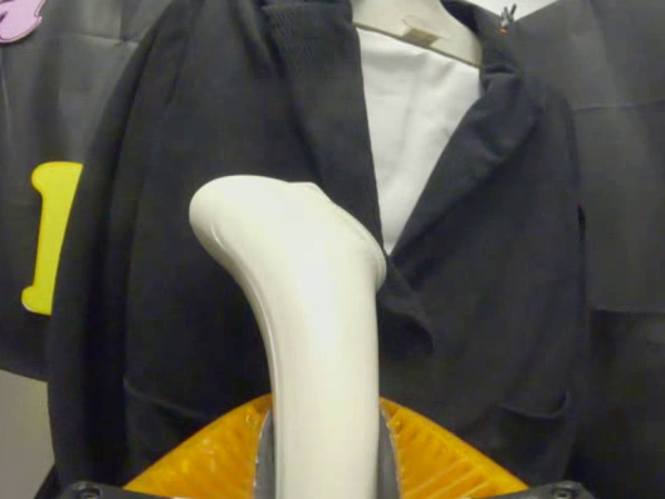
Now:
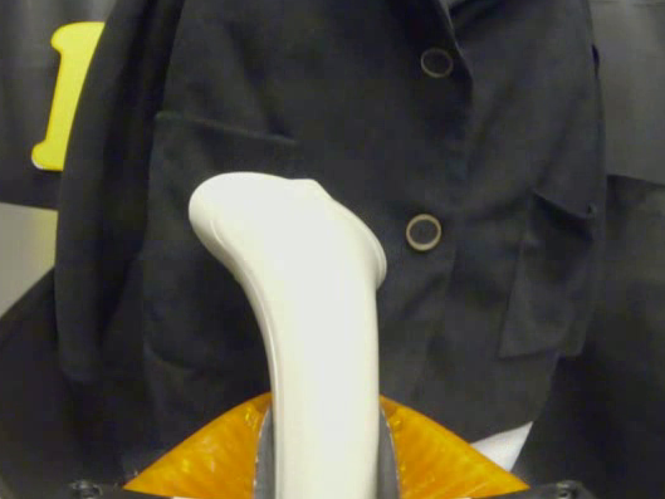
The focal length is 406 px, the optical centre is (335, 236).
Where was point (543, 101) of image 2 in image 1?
[517, 310]
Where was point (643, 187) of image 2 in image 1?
[631, 319]
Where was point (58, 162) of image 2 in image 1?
[47, 307]
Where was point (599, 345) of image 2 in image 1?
[589, 467]
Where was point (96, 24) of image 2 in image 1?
[74, 165]
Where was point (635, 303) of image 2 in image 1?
[624, 429]
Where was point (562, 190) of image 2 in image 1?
[533, 392]
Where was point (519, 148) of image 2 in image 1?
[488, 371]
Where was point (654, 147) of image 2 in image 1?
[643, 275]
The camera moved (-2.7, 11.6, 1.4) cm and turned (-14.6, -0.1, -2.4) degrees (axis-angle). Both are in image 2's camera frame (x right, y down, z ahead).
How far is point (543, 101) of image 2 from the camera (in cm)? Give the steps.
Match in image 1: (517, 310)
Lens distortion: too large to triangulate
Estimated depth ≈ 26.4 cm
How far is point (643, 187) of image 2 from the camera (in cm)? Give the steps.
Match in image 1: (631, 319)
Lens distortion: too large to triangulate
Estimated depth ≈ 46.8 cm
